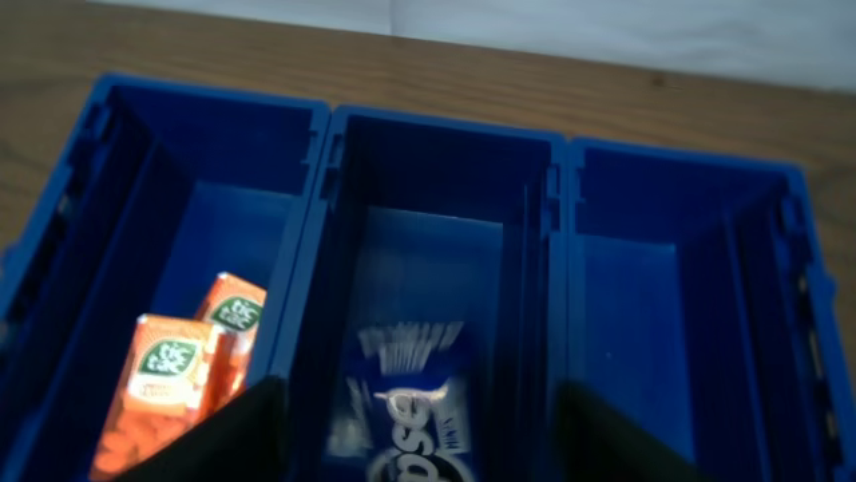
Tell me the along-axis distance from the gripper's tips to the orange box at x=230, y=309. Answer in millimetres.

Roughly 87mm ahead of the tips.

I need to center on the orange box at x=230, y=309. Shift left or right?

For the orange box at x=230, y=309, it's left.

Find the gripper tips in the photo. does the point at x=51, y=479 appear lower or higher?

The point at x=51, y=479 is lower in the photo.

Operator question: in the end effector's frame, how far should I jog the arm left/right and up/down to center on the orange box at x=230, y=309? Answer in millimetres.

Go 91mm left and 47mm down.

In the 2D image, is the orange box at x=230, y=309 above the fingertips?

Yes.

